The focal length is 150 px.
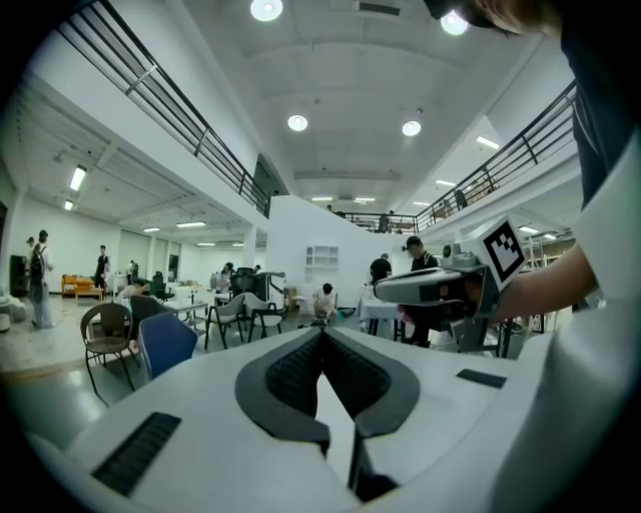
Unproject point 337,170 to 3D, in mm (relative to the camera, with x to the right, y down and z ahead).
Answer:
(747, -4058, 6839)

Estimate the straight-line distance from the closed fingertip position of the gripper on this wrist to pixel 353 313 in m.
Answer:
4.376

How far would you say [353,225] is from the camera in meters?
4.815

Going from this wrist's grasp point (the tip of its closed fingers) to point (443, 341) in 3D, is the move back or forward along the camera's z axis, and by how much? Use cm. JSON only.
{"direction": "forward", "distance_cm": 193.6}

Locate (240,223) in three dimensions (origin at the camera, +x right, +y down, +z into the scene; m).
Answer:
(-2.661, -0.985, 4.597)

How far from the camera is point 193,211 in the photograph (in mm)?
3425

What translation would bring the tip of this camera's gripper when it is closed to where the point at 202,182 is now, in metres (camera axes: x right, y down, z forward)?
(-2.079, -1.292, 1.989)

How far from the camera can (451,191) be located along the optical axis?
3.957m

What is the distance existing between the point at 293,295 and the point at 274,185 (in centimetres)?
604.6

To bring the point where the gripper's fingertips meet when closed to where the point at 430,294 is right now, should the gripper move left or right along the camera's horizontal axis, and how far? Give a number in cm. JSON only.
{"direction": "right", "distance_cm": 11.1}

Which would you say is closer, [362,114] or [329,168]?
[362,114]

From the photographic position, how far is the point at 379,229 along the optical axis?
6580 millimetres

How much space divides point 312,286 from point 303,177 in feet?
18.949

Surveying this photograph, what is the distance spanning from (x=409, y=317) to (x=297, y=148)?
6.950 meters

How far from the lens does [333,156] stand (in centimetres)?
590.0

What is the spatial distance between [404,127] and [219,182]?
16.163 ft

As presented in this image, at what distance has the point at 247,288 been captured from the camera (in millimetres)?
2765

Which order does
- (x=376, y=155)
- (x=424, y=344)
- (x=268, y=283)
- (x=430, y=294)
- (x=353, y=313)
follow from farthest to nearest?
(x=376, y=155), (x=353, y=313), (x=268, y=283), (x=424, y=344), (x=430, y=294)

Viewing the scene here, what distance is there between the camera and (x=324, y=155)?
5.852 metres

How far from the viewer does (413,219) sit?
6591 millimetres

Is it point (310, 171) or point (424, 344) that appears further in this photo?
point (310, 171)

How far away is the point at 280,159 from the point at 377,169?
4.439 meters

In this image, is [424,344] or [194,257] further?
[194,257]

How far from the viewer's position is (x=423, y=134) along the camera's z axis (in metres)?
3.935

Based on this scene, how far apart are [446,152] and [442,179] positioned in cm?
319.2

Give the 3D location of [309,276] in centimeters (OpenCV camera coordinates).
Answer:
(-35.8, 68.0, 457.0)

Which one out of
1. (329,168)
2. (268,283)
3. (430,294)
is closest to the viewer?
(430,294)
